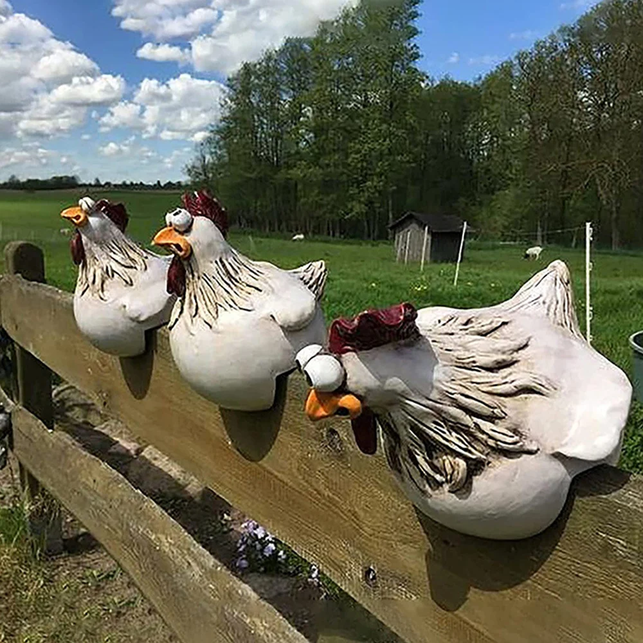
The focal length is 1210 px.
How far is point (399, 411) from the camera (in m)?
2.039
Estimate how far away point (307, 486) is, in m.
2.609
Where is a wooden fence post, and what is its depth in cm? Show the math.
Location: (35, 403)
Opposite edges: (22, 241), (48, 552)
Span in pixels = √((48 - 22)² + (552 - 241)²) = 312 px
Physical span ≈ 115.2 cm
Distance = focal length · physical span / span in pixels = 1210 · 115.2 / 312 = 446.8 cm
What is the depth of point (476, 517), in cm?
206.5
